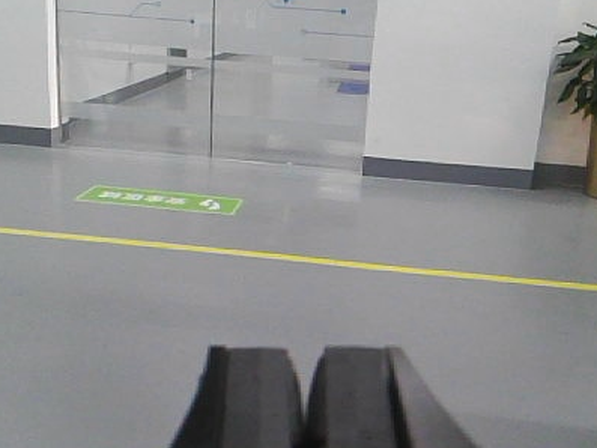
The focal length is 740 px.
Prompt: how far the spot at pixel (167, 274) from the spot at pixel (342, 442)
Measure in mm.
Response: 2525

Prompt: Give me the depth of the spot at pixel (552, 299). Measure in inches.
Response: 101.9

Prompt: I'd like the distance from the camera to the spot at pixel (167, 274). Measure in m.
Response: 2.565

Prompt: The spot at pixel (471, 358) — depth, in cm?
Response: 212.7

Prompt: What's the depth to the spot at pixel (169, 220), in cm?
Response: 317.7

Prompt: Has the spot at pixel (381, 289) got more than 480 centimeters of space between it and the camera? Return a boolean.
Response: False

